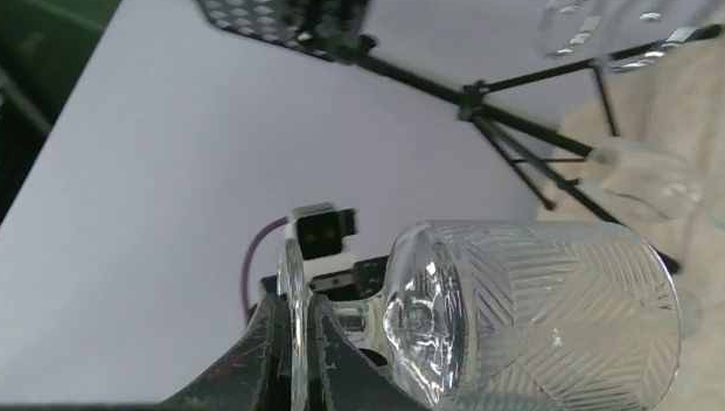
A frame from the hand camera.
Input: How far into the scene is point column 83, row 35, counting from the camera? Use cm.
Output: around 188.8 cm
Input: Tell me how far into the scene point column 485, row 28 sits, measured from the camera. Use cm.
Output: around 91.5 cm
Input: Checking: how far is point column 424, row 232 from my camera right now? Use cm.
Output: around 16.0 cm
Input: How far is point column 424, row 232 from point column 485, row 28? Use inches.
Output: around 33.1 in
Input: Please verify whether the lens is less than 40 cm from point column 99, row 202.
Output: nope
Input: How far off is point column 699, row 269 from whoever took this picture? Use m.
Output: around 0.585 m
